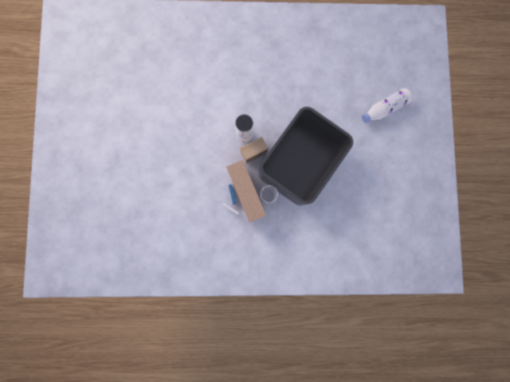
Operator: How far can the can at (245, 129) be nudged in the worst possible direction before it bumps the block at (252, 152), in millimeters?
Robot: 19 millimetres
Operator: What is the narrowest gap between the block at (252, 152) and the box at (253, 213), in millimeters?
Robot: 11 millimetres
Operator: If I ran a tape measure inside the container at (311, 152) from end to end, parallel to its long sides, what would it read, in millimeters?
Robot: 239 millimetres
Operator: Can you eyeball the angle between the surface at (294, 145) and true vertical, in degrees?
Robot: 90°
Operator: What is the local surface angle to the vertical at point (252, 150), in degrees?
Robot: 89°
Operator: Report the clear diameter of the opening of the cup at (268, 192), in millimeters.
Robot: 51 millimetres
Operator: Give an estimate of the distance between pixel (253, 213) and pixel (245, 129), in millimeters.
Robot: 250 millimetres
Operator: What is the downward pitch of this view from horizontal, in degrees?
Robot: 85°
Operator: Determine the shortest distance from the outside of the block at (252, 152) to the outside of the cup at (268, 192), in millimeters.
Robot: 102 millimetres
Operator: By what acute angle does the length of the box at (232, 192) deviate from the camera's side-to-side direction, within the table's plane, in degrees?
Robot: 77°
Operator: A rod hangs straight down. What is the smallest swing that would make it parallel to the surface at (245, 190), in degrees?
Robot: 90°
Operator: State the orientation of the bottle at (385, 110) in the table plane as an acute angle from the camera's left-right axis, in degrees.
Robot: 30°
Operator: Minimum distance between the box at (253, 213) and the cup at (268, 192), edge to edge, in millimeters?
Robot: 8 millimetres
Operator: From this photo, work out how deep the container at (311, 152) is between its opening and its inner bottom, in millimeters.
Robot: 102 millimetres
